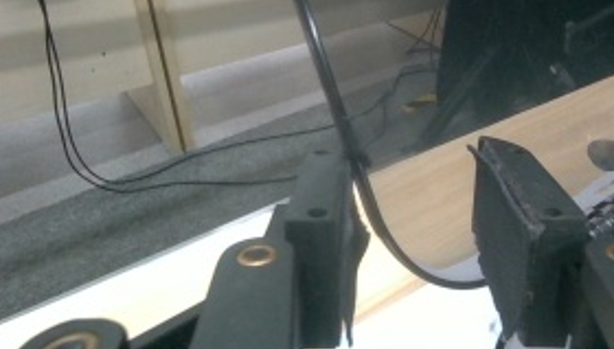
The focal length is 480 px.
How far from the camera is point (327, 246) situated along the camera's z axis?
0.247 feet

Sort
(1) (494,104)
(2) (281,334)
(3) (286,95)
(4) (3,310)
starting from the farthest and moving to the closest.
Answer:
(3) (286,95)
(4) (3,310)
(1) (494,104)
(2) (281,334)

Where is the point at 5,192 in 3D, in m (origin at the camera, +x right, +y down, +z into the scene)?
(-0.784, 0.043, 1.363)

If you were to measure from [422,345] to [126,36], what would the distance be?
1.154 meters

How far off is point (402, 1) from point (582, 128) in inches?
3.13

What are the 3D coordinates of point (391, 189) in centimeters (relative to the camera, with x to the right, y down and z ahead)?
(2.2, 0.4, 11.9)

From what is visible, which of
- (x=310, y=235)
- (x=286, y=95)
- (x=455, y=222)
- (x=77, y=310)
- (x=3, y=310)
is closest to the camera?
(x=310, y=235)

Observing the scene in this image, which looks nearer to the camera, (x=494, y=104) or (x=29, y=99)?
(x=494, y=104)

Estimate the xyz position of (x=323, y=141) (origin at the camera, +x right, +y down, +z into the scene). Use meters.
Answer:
(0.056, -0.105, 1.511)

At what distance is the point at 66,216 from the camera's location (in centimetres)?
129.0

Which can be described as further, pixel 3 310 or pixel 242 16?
pixel 242 16

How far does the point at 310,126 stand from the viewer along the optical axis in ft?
5.178

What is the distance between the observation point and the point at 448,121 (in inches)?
5.29

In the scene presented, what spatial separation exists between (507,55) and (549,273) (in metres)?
0.103

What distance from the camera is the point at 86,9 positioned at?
3.574ft

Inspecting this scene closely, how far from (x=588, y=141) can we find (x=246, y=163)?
1299 mm

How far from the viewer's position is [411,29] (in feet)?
0.437

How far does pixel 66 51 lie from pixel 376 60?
1.158 metres

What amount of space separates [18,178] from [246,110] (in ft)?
2.179

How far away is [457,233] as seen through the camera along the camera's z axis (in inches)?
4.62

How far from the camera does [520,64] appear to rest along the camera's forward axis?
6.01 inches

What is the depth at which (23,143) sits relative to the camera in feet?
4.969

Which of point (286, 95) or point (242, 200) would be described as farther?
point (286, 95)
